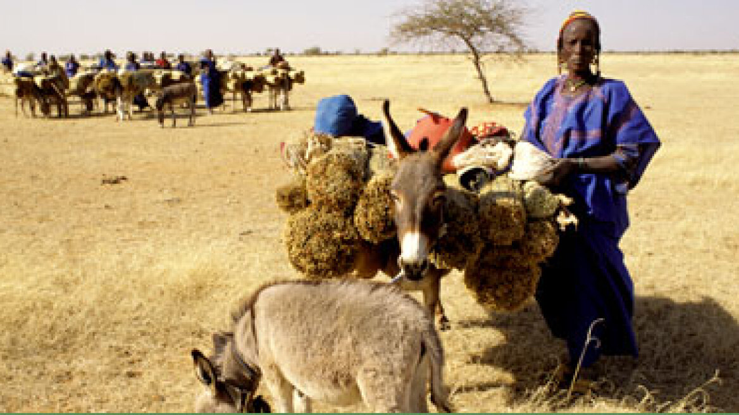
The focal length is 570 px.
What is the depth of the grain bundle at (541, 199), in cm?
356.2
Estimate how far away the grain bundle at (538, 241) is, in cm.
355.5
